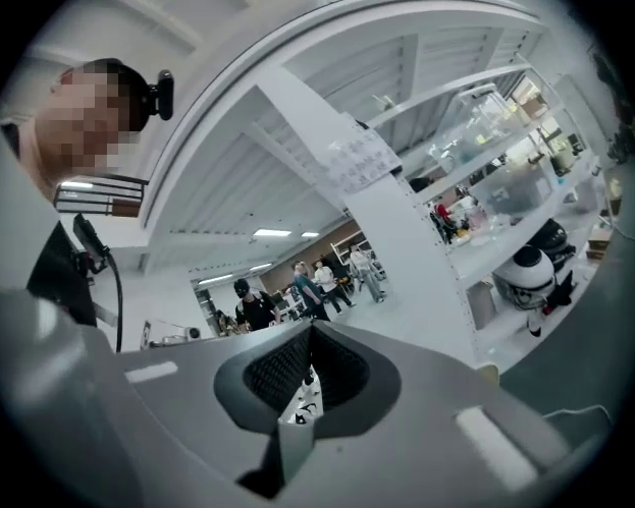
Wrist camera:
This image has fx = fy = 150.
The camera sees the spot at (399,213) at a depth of 0.53 m.
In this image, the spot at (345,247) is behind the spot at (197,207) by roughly 2.64 m.
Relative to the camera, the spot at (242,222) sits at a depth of 2.93 m.
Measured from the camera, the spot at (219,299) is 3.75 m away.
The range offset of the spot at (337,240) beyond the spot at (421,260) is 3.97 m.
